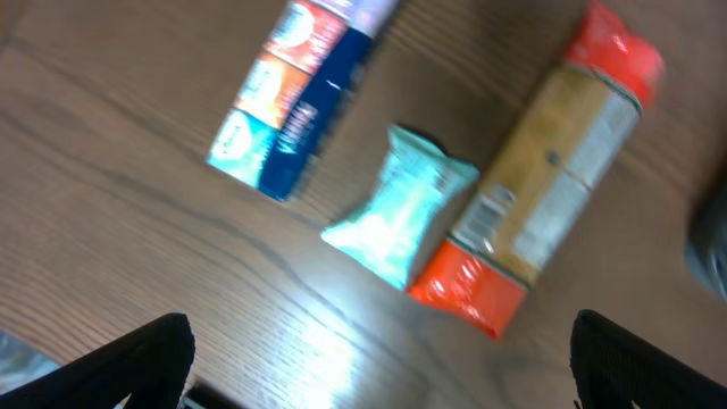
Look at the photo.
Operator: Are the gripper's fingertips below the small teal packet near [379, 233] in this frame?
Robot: Yes.
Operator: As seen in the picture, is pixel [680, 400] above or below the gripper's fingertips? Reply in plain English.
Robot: In the picture, pixel [680, 400] is below the gripper's fingertips.
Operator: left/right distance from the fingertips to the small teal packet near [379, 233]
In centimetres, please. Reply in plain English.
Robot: To line the gripper up with the small teal packet near [379, 233], it needs to move 1.2 centimetres right.
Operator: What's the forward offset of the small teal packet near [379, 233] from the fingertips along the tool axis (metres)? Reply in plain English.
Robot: Along the tool axis, the small teal packet near [379, 233] sits beyond the tool tip by 0.206 metres.
